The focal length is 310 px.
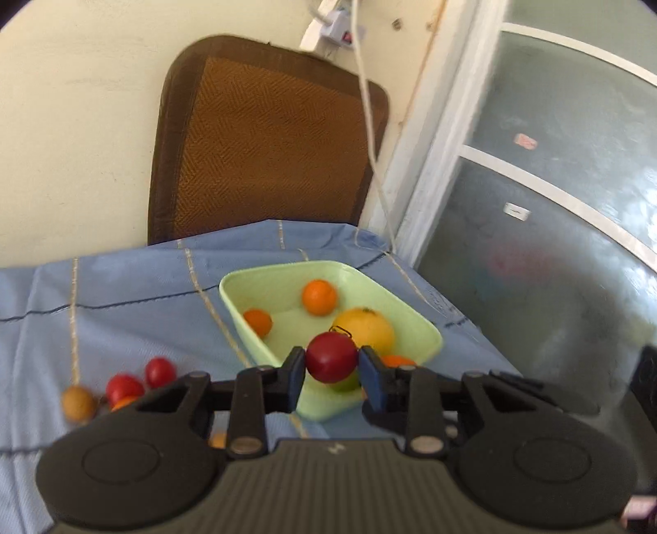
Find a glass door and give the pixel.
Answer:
(554, 247)

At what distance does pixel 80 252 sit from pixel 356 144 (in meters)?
0.453

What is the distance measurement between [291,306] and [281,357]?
0.078 m

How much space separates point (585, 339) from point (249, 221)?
558 mm

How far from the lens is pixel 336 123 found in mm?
424

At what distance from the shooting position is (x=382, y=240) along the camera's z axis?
0.569 meters

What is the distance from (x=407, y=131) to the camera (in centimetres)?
53.6

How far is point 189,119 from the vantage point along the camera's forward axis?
29.1 centimetres

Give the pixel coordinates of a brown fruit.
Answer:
[78,405]

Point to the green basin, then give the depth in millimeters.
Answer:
(427, 329), 301 millimeters

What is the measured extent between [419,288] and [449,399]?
40.1cm

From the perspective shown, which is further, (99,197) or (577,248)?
(577,248)

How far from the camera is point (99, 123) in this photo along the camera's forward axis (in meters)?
0.235

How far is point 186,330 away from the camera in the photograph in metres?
0.272

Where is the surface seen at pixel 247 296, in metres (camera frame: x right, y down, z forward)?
(-0.090, 0.013, 0.302)

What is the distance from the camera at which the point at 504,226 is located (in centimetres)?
45.0

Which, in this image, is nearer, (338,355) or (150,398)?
(150,398)

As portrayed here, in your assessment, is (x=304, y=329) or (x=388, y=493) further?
(x=304, y=329)

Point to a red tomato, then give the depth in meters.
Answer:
[331, 354], 0.141 meters

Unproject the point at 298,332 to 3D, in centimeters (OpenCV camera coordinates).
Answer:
(-4.0, 5.2, 32.1)

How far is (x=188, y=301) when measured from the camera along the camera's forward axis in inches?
12.24
